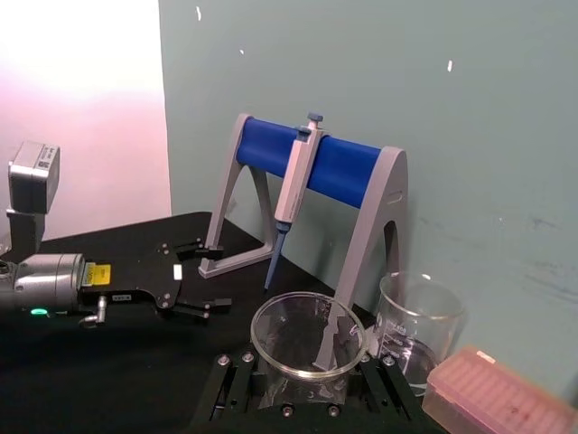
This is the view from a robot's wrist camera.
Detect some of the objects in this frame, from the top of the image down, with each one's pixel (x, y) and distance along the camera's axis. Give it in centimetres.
white and blue pipette: [303, 152]; 43.0 cm
blue and gray pipette stand: [373, 181]; 37.8 cm
pink pipette tip box: [469, 392]; 36.0 cm

